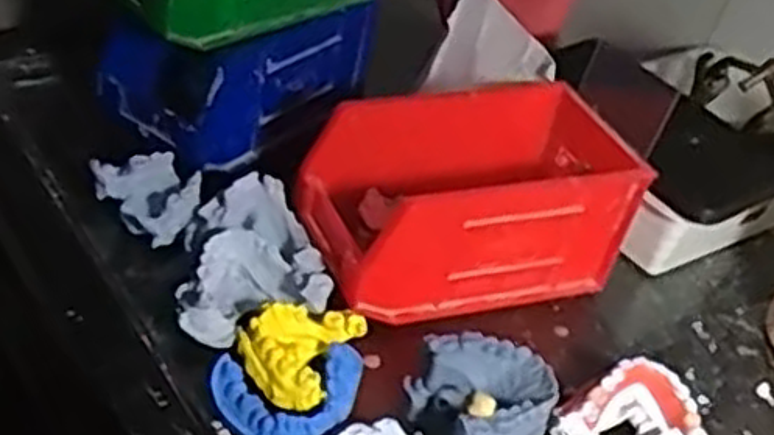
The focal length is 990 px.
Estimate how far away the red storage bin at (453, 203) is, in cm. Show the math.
Opposite edges: (297, 212), (656, 174)
Real size: about 21.0 cm
Size in the image = sqrt((656 - 297)^2 + (212 - 174)^2) = 361 px
Depth = focal length * real size / size in the image = 990 * 21.0 / 361 = 57.6 cm
